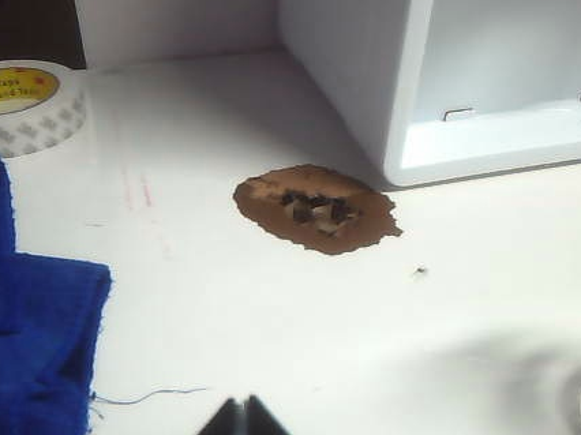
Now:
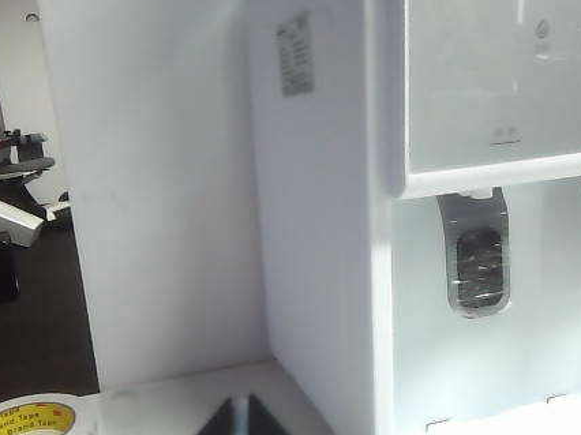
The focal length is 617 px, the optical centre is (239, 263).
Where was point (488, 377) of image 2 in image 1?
[528, 63]
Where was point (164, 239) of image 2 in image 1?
out of view
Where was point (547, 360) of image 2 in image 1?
out of view
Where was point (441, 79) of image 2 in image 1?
out of view
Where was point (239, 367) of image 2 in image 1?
[242, 54]
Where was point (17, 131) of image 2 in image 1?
out of view
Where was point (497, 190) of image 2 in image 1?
out of view
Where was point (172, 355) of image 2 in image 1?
[168, 33]
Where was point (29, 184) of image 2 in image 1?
out of view
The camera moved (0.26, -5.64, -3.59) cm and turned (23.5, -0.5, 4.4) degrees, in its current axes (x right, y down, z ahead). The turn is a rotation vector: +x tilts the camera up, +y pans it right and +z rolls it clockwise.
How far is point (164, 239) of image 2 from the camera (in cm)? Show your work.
Same point in image 1: out of view, so can't triangulate
Estimated depth ≈ 59.3 cm
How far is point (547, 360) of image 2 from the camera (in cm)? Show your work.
Same point in image 1: out of view, so can't triangulate
Estimated depth ≈ 46.6 cm
